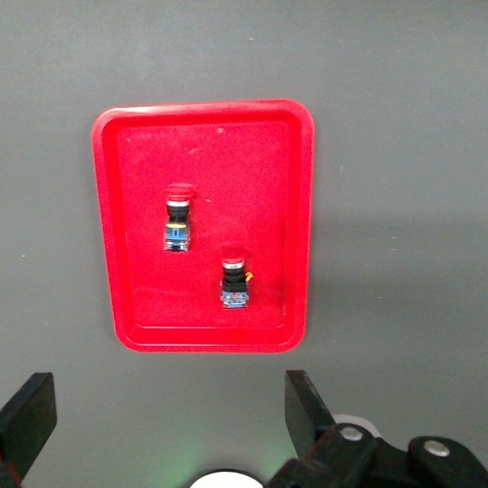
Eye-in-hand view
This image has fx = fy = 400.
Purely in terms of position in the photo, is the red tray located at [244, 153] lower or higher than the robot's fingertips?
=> higher
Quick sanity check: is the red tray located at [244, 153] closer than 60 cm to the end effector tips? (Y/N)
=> Y
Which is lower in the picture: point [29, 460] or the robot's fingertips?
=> point [29, 460]
